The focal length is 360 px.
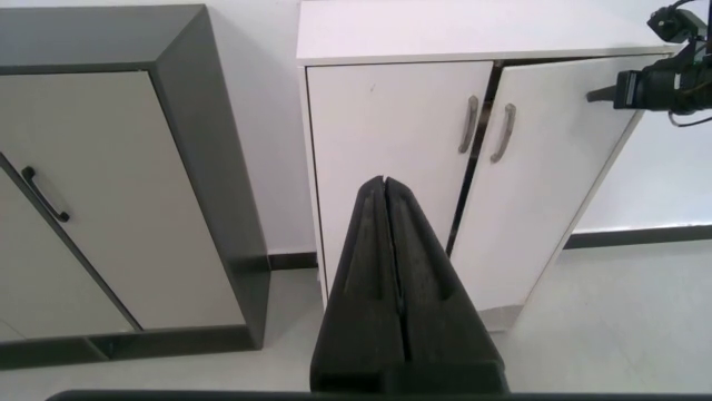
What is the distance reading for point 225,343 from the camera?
95.3 centimetres

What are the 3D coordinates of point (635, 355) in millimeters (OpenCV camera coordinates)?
(766, 414, 995)

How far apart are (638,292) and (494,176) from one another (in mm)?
858

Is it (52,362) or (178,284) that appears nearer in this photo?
(178,284)

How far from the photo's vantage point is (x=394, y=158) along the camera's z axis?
57.8cm

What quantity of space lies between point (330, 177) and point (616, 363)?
95.9 cm

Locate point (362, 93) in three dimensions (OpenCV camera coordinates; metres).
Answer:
(0.012, -0.146, 0.496)

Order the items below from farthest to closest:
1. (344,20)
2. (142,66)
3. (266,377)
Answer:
(266,377), (344,20), (142,66)

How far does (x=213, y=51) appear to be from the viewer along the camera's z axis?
689mm

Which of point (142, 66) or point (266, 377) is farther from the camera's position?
point (266, 377)

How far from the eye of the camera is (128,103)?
483 millimetres

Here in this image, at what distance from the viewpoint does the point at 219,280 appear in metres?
0.757

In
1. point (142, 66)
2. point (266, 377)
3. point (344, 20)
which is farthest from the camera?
point (266, 377)

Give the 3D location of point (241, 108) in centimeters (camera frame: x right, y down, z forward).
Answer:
(-24.1, -20.5, 80.8)

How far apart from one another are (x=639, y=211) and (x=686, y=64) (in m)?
0.964

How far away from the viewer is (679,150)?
1.013 metres

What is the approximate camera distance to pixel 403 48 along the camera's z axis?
1.577 ft

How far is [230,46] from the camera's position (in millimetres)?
722

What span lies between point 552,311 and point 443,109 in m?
0.841

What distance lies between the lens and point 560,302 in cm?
109.3

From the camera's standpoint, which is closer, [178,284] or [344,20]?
[344,20]

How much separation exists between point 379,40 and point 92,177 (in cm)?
47.1

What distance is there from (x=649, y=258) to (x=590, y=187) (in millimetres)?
791
